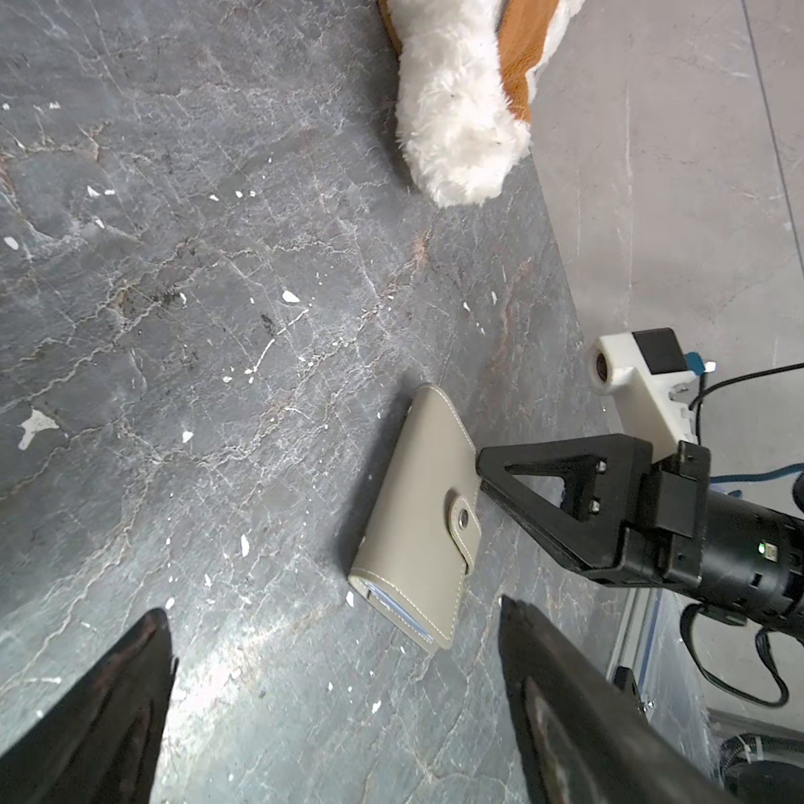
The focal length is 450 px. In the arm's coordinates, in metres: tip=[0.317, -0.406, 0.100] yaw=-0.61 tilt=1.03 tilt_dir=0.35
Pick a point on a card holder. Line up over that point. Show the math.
Card holder: at (409, 501)
Going straight down, the gripper lands at: (176, 602)
Error right in the image ~ 0.102 m
Error up in the image ~ 0.035 m
Image right, in the arm's axes = (cos(yaw), sin(yaw)) = (cos(-0.61), sin(-0.61)) = (0.820, -0.573)
Image up, in the arm's axes = (-sin(yaw), cos(yaw)) = (0.573, 0.820)
Move = error right * image right + error up * image up = 0.102 * (0.820, -0.573) + 0.035 * (0.573, 0.820) = (0.104, -0.030) m
Goal = tip + move = (0.317, -0.406) + (0.104, -0.030) = (0.421, -0.436) m
Length of the move = sqrt(0.104**2 + (-0.030)**2) = 0.108 m
Lined up before moving (within 0.02 m)? 0.108 >= 0.02, so no
